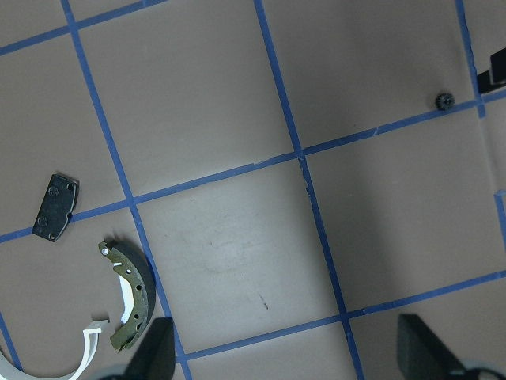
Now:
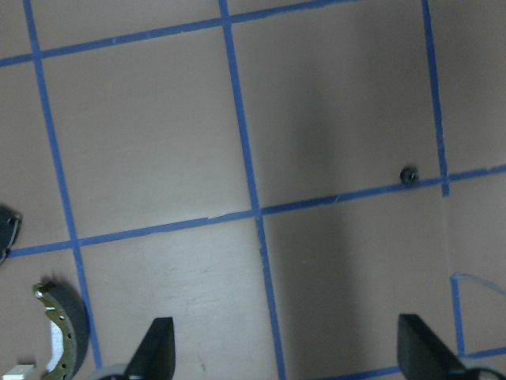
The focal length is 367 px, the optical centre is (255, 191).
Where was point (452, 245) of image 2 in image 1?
[492, 163]
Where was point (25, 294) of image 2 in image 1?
[91, 254]
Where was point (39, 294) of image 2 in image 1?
[106, 251]
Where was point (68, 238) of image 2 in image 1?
[124, 198]
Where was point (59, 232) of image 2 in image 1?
[115, 193]
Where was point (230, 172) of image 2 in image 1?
[270, 117]
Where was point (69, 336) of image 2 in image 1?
[138, 287]
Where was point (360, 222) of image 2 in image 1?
[401, 151]
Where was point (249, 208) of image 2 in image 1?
[292, 150]
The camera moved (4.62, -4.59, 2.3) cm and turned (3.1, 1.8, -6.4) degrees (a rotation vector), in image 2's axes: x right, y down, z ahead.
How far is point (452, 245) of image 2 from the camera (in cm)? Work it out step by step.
Match in image 1: (492, 163)
Lens distortion: small
Without the rotation = (492, 163) rotated by (-3.1, -1.8, 6.4) degrees = (476, 209)
Parallax in y = 209 - 245 = -36 px
Pixels from centre = 209 - 191 = 18 px
Depth = (focal length · move down - pixels from centre · move ahead) / parallax = (367 · (-4.59) - 18 · 2.3) / (-36) = (-1684.53 - 41.4) / (-36) = -1725.93 / (-36) = 47.9 cm
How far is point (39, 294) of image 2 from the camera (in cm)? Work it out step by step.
Match in image 1: (106, 251)
Lens distortion: small
Without the rotation = (106, 251) rotated by (-3.1, -1.8, 6.4) degrees = (84, 254)
Parallax in x = 84 - 39 = 45 px
Pixels from centre = 84 - 255 = -171 px
Depth = (focal length · move right - pixels from centre · move ahead) / parallax = (367 · 4.62 - (-171) · 2.3) / 45 = (1695.54 - (-393.3)) / 45 = 2088.84 / 45 = 46.4 cm
